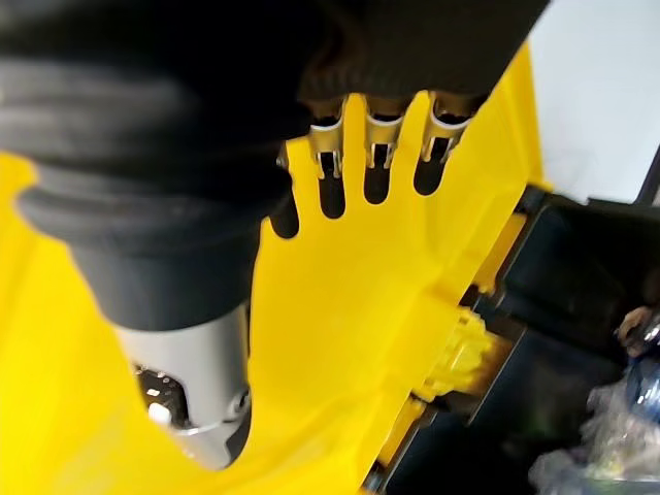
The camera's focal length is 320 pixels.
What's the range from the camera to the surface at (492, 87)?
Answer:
The camera is 3.1 in from the surface at (492, 87).
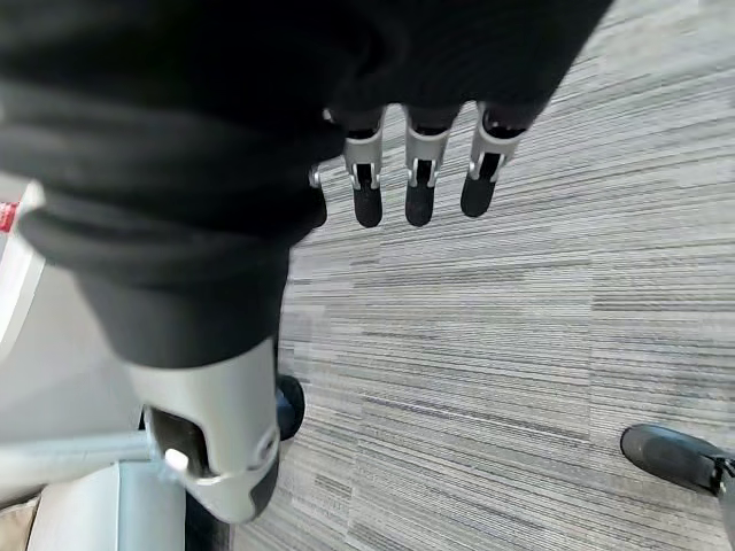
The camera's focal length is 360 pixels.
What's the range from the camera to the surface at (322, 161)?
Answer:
The camera is 2.6 in from the surface at (322, 161).
